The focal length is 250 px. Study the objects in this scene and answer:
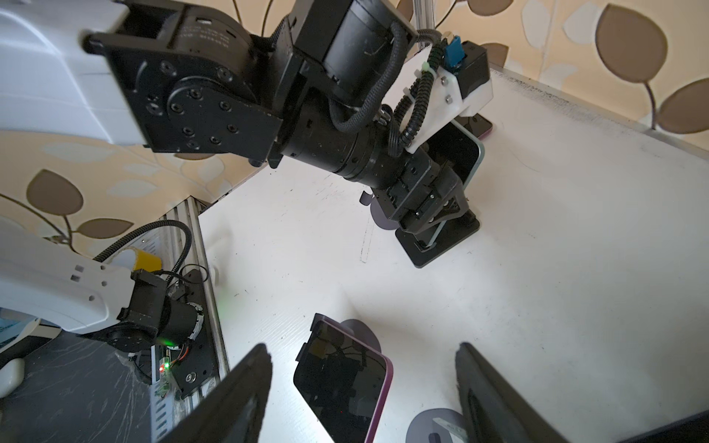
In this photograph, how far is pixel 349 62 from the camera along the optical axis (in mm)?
150

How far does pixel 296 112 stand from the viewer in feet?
0.564

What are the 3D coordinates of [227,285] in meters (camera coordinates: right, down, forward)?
(-0.247, 0.120, 0.462)

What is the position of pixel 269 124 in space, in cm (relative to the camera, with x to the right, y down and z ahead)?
(-5.8, -5.4, 15.8)

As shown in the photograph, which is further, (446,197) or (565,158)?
(565,158)

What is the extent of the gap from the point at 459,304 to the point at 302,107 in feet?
0.972

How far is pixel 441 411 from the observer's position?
0.937 ft

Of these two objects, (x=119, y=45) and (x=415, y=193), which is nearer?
(x=119, y=45)

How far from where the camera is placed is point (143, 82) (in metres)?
0.130

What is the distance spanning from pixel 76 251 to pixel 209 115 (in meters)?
0.711

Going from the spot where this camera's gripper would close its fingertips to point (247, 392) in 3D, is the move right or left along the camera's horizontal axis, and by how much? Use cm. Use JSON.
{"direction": "left", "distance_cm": 3.6}

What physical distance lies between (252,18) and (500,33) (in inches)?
18.94

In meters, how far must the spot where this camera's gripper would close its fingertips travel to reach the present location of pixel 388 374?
0.128

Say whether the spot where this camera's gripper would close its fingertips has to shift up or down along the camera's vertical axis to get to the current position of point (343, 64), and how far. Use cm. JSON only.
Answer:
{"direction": "up", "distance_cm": 13.6}

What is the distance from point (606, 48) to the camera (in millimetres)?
374

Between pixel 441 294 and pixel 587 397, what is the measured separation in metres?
0.168

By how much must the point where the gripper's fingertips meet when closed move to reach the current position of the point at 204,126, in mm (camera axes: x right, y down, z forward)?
(-94, -101, 55)

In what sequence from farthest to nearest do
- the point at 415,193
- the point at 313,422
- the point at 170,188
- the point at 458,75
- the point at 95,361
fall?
1. the point at 170,188
2. the point at 95,361
3. the point at 313,422
4. the point at 415,193
5. the point at 458,75

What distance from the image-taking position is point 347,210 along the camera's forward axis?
1.504ft

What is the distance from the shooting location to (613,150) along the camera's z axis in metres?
0.368

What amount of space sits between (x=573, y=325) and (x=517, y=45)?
0.469 metres

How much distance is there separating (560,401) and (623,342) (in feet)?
0.301

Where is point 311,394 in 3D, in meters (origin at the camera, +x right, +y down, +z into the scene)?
(-0.049, 0.169, 0.252)

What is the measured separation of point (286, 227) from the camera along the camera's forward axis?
0.485 meters

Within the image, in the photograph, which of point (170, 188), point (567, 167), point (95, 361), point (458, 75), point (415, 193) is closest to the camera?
point (458, 75)

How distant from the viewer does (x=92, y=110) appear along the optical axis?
0.427 feet

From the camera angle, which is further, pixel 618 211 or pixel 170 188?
pixel 170 188
